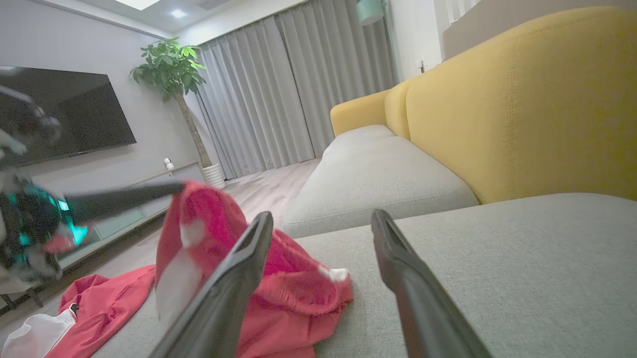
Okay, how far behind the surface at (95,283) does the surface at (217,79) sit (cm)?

326.3 cm

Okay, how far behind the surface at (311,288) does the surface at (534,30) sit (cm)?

19.7 cm

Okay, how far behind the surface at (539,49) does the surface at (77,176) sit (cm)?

162.3 cm

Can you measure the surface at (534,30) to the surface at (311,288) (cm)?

62.9 cm

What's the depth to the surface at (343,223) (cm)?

67.5 cm

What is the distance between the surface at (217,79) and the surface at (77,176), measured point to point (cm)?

238.9 cm

